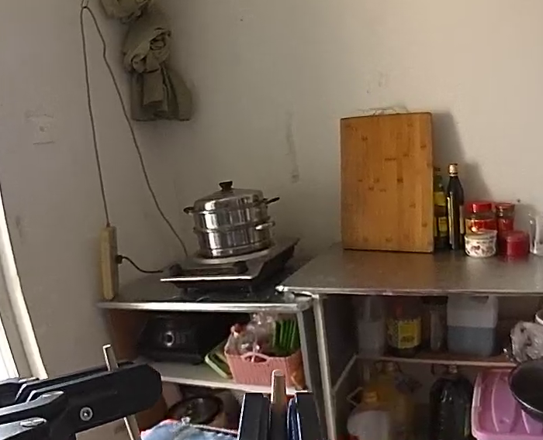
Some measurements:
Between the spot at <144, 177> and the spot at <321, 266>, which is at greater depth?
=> the spot at <144, 177>
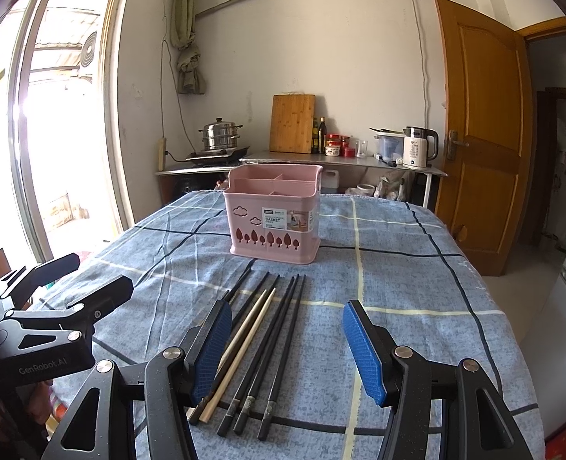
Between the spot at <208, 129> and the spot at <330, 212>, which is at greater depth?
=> the spot at <208, 129>
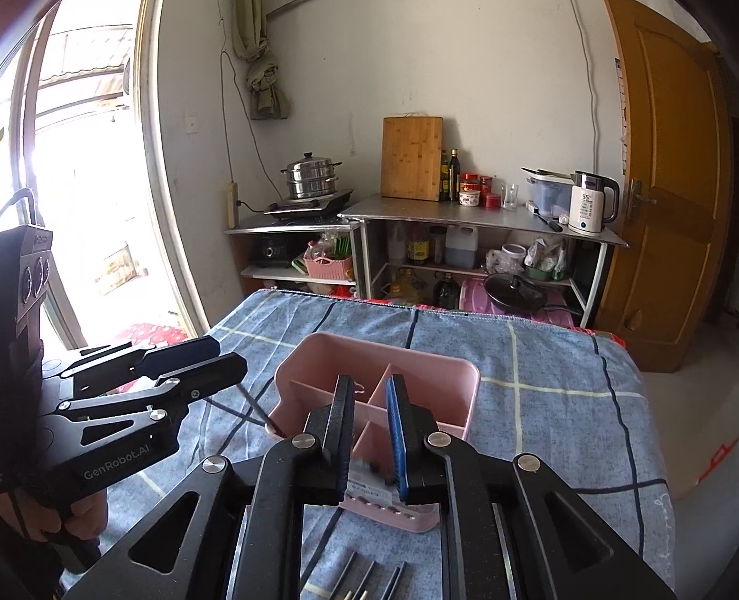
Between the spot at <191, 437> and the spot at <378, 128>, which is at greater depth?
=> the spot at <378, 128>
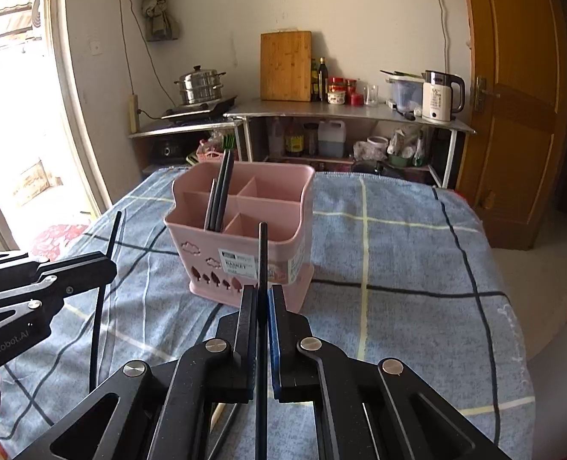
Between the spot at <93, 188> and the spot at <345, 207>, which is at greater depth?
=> the spot at <93, 188>
